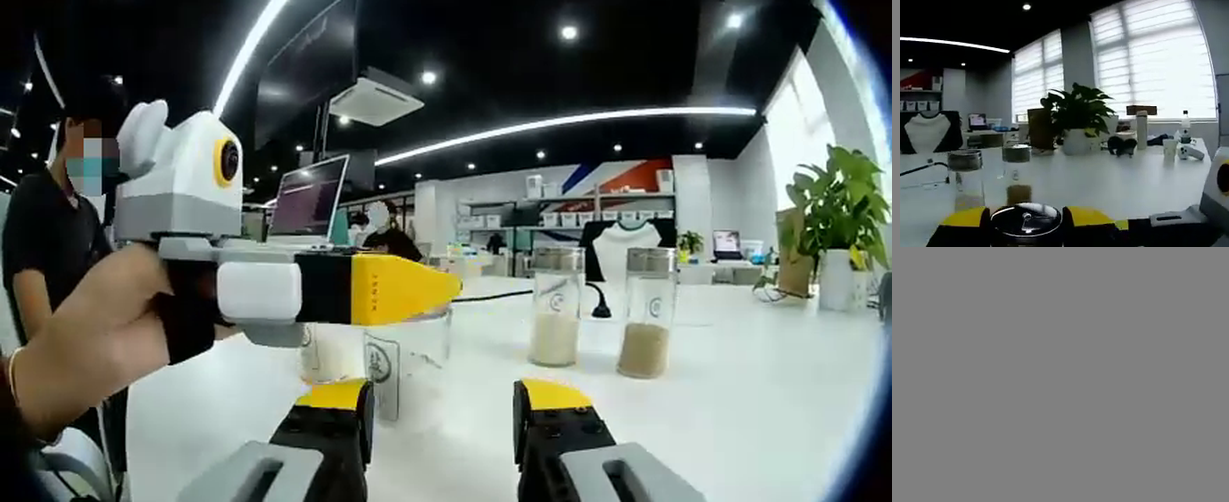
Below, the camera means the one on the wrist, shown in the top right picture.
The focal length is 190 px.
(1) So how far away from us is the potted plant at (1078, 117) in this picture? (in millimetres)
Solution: 946 mm.
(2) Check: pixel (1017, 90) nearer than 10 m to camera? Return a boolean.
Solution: True
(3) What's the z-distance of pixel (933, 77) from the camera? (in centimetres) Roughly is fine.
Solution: 389 cm.
